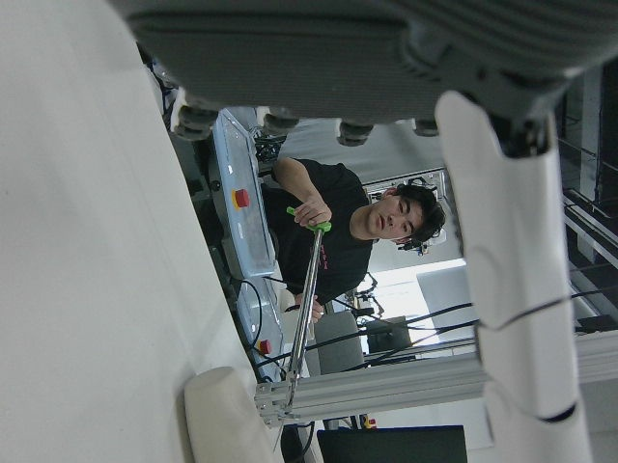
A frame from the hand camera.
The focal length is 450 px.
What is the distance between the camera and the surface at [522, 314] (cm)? About 18.0 cm.
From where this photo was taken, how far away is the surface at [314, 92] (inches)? Looks like 4.5 in.
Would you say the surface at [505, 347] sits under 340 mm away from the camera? Yep
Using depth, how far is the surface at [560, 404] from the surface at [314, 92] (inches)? 6.9 in
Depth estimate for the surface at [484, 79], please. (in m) Around 0.098 m.
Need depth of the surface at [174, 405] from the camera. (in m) I'd estimate 0.440 m.
